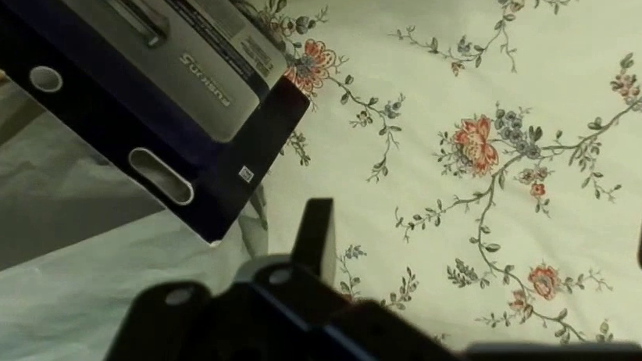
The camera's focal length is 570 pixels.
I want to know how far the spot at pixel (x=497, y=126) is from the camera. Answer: 33.8 cm
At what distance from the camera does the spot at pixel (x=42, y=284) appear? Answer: 23.3 cm
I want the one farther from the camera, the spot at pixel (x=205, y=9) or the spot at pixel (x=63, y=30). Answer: the spot at pixel (x=205, y=9)
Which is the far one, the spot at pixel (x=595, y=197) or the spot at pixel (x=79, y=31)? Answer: the spot at pixel (x=595, y=197)
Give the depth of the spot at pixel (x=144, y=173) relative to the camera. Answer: 25.7 cm
